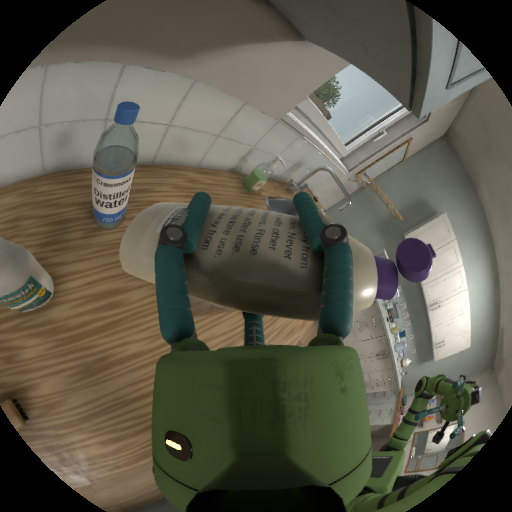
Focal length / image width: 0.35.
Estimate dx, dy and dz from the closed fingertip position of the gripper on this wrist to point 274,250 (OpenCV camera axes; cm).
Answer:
(1.3, 1.7, -3.2)

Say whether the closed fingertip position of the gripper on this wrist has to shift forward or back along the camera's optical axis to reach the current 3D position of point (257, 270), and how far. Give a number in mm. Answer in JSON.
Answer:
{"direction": "back", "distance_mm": 36}

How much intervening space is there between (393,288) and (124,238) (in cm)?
19.6

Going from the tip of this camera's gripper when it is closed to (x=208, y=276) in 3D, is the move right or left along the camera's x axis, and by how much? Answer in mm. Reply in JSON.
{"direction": "left", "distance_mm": 23}

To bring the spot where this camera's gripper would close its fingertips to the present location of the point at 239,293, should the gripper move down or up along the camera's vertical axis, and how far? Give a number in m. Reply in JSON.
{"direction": "down", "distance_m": 0.040}

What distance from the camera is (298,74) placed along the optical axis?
274mm

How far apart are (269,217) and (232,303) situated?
59mm

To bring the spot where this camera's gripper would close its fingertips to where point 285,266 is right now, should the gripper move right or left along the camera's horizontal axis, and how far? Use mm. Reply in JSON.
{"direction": "right", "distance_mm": 18}

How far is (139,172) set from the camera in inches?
13.60

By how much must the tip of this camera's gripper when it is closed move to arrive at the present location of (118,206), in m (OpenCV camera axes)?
(-0.221, -0.061, 0.095)

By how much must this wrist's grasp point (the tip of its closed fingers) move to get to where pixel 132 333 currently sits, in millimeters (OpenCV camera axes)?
(-199, 147, 96)

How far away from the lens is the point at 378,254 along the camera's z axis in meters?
1.604

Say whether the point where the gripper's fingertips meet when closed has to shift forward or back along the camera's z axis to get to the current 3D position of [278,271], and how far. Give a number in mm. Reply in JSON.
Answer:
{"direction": "back", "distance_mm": 37}

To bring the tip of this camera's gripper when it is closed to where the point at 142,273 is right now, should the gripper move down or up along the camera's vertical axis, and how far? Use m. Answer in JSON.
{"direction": "down", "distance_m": 0.032}

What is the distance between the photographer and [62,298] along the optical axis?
15.7 cm

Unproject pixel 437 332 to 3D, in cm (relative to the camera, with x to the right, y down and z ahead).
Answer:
(225.4, 95.0, 123.9)

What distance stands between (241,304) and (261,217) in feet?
0.185

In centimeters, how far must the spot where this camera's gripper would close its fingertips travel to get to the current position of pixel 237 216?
1.8

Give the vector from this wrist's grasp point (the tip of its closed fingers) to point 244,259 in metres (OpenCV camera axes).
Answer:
(-0.003, 0.022, -0.034)

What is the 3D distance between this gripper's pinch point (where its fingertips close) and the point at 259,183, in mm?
500
